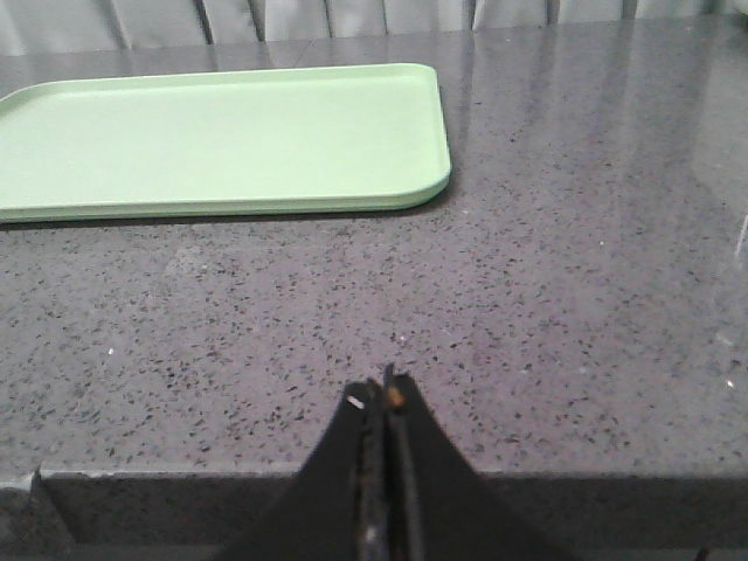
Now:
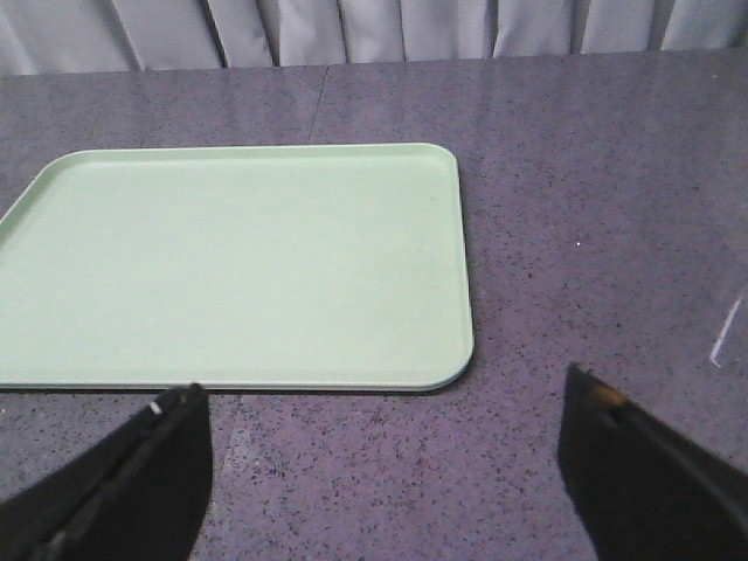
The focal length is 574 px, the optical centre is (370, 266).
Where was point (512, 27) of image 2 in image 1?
[488, 1]
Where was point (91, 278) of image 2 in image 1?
[46, 156]
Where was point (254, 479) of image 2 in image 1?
[199, 278]
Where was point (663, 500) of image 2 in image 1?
on the gripper
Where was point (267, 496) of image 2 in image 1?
[212, 288]
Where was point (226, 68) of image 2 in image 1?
[211, 44]
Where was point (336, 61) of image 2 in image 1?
[319, 37]
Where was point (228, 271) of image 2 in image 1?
[192, 145]
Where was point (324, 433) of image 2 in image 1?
[283, 244]
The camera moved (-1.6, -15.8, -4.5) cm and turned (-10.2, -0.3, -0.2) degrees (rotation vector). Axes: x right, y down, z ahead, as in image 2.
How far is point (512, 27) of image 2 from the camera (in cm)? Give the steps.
Match in image 1: (488, 1)
Lens distortion: small
With the camera's turn undone = (488, 1) rotated by (10.2, 0.3, 0.2) degrees = (505, -136)
Shift in y = -136 − 27 = -163 px
Pixels from centre = -136 − 266 = -402 px
Depth = (focal length × move down − pixels from centre × move ahead) / shift = (574 × (-15.8) − (-402) × (-4.5)) / (-163) = (-9069.2 − 1809) / (-163) = -10878.2 / (-163) = 66.7 cm
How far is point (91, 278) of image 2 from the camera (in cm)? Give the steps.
Match in image 1: (46, 156)
Lens distortion: small
With the camera's turn undone = (46, 156) rotated by (10.2, 0.3, 0.2) degrees = (34, 44)
Shift in y = 44 − 278 = -234 px
Pixels from centre = 44 − 266 = -222 px
Depth = (focal length × move down − pixels from centre × move ahead) / shift = (574 × (-15.8) − (-222) × (-4.5)) / (-234) = (-9069.2 − 999) / (-234) = -10068.2 / (-234) = 43.0 cm
